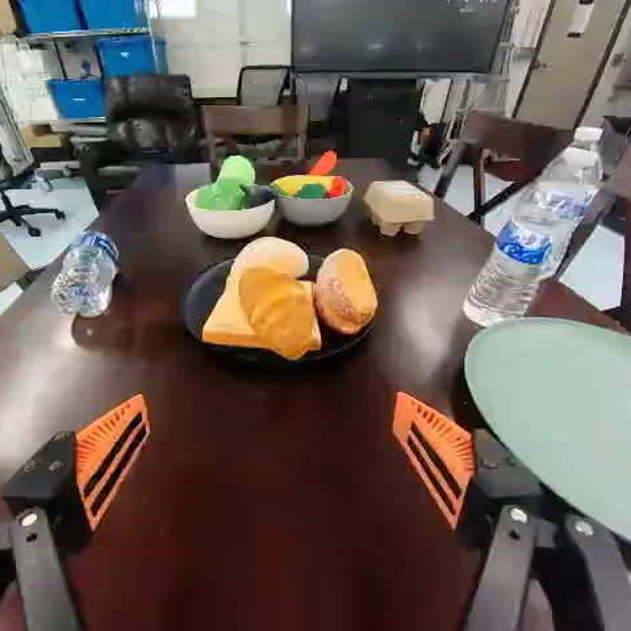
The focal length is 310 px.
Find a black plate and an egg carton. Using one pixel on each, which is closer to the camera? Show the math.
Black plate: pixel (203, 345), depth ≈ 35.0 cm
Egg carton: pixel (398, 205), depth ≈ 55.6 cm
Comparison: 35.0 < 55.6
Answer: black plate
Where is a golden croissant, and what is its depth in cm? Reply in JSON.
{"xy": [281, 313], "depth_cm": 28.4}
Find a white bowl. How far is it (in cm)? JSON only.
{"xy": [229, 221], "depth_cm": 53.6}
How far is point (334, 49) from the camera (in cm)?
264.7
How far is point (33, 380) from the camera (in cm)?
31.5
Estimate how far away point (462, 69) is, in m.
2.811
